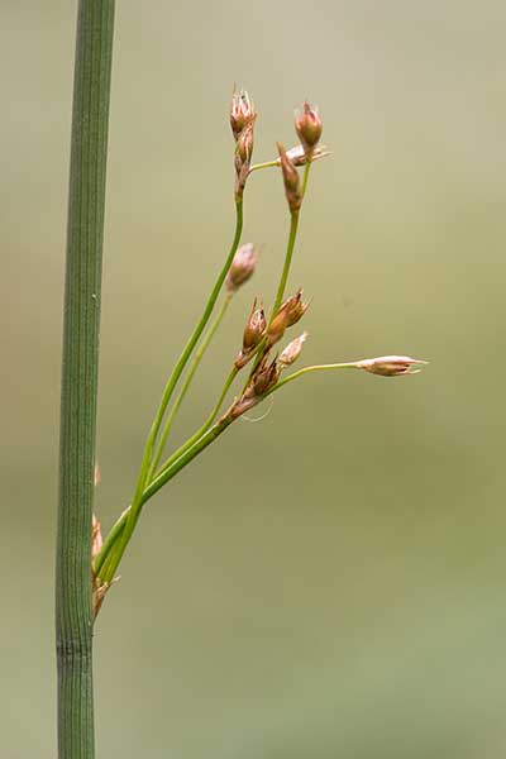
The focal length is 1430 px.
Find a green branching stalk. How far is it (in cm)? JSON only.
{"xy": [171, 388], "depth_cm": 8.2}
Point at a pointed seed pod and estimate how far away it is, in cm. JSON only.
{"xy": [252, 334], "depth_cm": 7.8}
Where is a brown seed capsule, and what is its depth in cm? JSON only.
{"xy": [391, 366], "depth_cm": 8.2}
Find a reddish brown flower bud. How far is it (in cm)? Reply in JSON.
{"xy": [290, 180], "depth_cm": 7.6}
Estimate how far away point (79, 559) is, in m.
0.078
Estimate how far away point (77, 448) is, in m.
0.077
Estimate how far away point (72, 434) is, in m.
0.077
